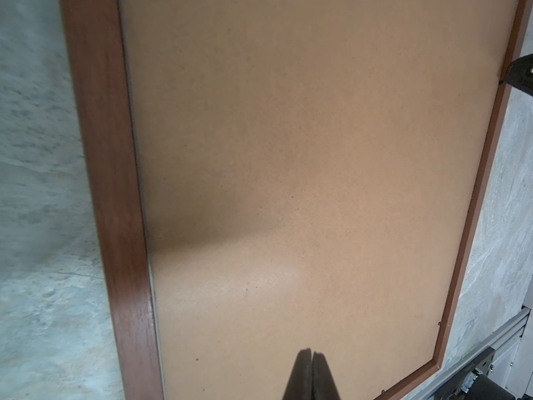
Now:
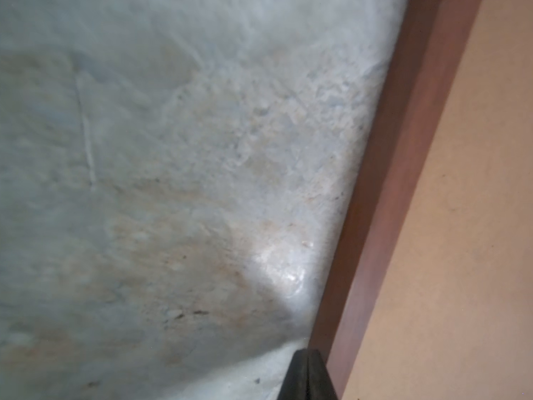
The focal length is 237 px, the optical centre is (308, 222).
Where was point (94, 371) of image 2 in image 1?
out of view
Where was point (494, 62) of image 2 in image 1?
[248, 183]
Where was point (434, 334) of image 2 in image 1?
hidden
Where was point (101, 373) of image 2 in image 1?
out of view
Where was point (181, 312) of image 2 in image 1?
out of view
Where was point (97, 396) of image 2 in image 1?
out of view
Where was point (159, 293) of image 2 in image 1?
out of view
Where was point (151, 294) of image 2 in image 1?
out of view
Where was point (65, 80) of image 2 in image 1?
out of view
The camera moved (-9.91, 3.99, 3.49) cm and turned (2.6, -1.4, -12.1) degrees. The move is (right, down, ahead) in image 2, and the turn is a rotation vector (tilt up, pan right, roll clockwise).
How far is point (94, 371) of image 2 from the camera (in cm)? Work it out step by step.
Same point in image 1: out of view, so can't triangulate
Estimated depth ≈ 6.8 cm
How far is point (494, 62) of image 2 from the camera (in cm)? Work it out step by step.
Same point in image 1: (248, 183)
Lens distortion: small, but non-square pixels can throw off triangulation
Estimated depth ≈ 9.4 cm
